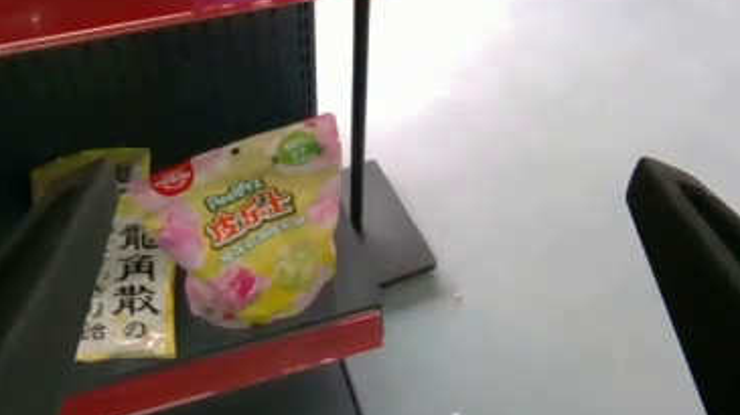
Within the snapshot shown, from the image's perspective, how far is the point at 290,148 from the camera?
53.5 cm

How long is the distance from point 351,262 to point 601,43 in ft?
4.31

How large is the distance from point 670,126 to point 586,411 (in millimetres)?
765

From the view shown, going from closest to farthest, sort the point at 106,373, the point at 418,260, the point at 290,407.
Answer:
the point at 106,373 < the point at 290,407 < the point at 418,260

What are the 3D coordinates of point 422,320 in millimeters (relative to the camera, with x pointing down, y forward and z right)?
(215, 1267, 100)

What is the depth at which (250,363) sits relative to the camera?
2.120 feet

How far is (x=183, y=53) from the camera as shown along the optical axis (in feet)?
2.36

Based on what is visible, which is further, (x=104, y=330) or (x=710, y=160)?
(x=710, y=160)

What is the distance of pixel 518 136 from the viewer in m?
1.56

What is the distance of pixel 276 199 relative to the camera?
0.57m

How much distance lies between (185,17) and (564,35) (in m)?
1.61

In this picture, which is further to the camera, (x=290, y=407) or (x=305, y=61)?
(x=290, y=407)

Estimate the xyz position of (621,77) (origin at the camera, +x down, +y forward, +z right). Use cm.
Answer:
(-31.9, 170.0, 62.0)

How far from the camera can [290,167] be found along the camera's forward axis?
548 mm

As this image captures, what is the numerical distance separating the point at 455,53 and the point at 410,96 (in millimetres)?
194

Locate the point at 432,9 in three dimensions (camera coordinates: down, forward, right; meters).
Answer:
(-0.526, 1.794, 0.168)

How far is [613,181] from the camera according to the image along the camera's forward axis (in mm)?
1505

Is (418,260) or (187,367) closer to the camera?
(187,367)

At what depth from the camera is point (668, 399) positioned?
1.22 meters

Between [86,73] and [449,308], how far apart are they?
81.9 cm

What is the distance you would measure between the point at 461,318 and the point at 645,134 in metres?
0.68

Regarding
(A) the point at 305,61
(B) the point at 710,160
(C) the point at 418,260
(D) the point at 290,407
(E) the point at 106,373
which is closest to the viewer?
(E) the point at 106,373

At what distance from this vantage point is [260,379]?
656mm
